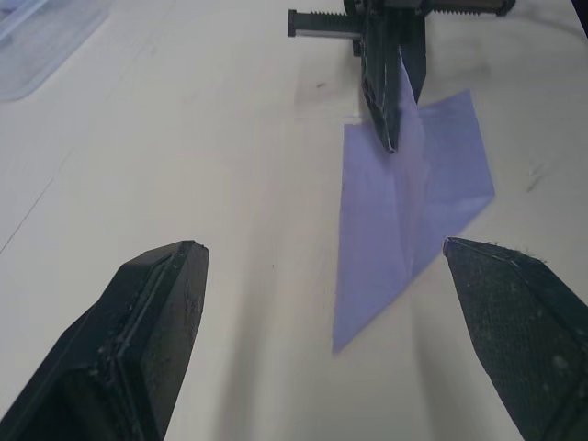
Seen from the camera, pixel (332, 222) lies at a depth of 20.1 centimetres.
Pixel (382, 168) appears at a camera distance of 21.2 centimetres.
Of pixel (155, 286) and pixel (517, 160), the lower depth value goes to pixel (155, 286).
Looking through the camera, pixel (381, 108) is about 18.6 centimetres away.
Between pixel (296, 390) and pixel (175, 278), the lens is nearest to pixel (175, 278).
